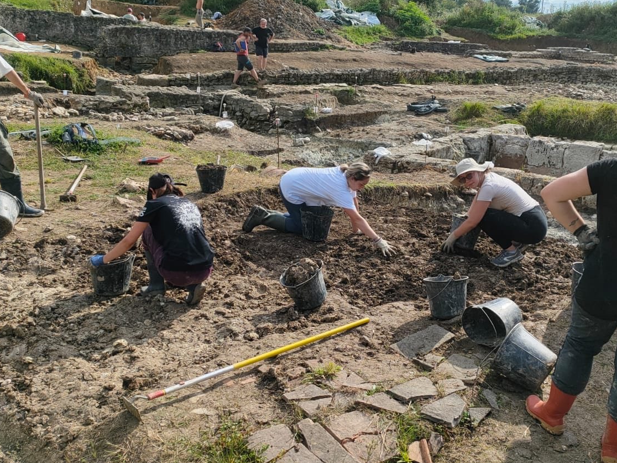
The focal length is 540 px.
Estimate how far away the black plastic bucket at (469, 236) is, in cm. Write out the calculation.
Opposite edges: (465, 213), (466, 250)
Actual span ≈ 35.6 cm
Apparent span = √((466 - 465)² + (250 - 213)²) = 37 px
Depth = focal length · actual span / apparent span = 540 · 35.6 / 37 = 519.6 cm
